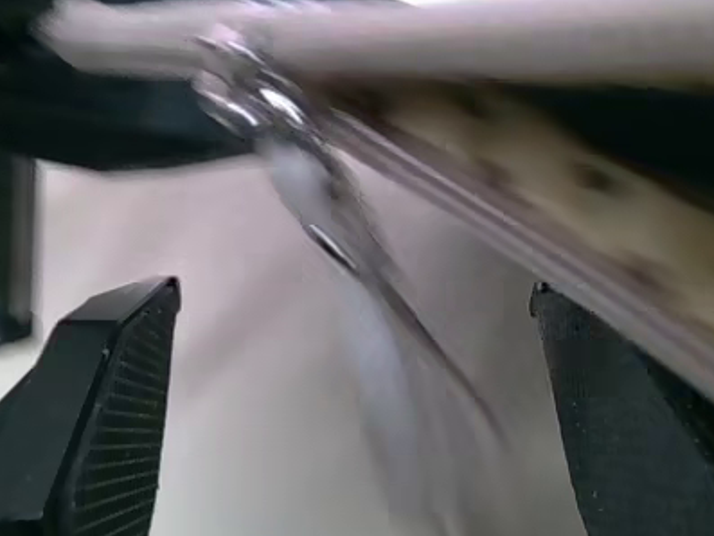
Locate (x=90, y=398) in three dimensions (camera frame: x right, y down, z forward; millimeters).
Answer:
(-24, 12, 63)

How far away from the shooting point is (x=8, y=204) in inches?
4.28

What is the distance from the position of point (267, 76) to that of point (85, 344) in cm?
3.2

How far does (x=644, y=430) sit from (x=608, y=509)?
12 mm

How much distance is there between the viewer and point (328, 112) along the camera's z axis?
6.4 centimetres

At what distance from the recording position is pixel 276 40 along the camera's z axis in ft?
0.208

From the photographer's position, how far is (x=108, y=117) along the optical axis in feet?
0.291

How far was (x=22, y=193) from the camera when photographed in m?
0.110

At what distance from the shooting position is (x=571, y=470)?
86 millimetres

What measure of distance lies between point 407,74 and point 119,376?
4.0 centimetres

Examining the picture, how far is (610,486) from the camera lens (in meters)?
0.076

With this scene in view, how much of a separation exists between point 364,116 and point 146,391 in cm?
4.0

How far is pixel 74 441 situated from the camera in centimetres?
5.9

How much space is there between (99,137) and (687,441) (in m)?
0.075

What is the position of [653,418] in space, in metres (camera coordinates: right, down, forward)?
(0.027, 0.014, 0.068)

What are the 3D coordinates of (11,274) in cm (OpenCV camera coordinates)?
(-5.7, 0.1, 11.2)

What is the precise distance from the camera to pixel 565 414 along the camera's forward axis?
89 millimetres
